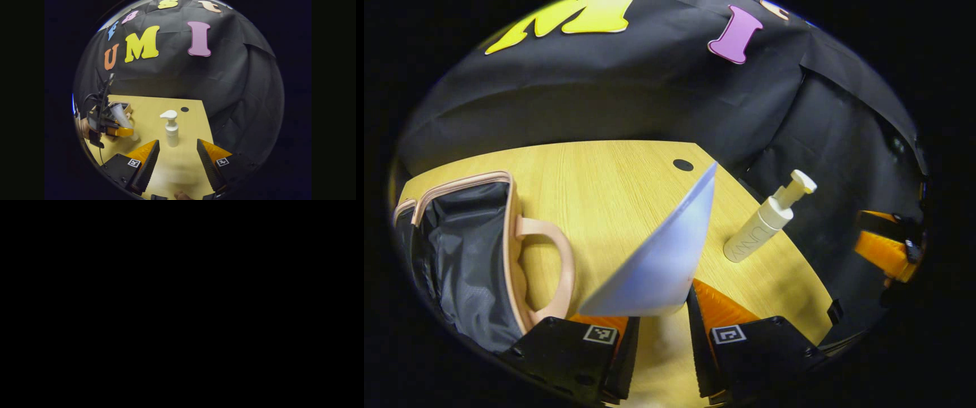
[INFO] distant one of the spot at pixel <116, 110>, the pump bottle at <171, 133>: pump bottle at <171, 133>
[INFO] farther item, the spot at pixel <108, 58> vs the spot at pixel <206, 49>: spot at pixel <108, 58>
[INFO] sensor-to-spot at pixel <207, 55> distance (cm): 52.3
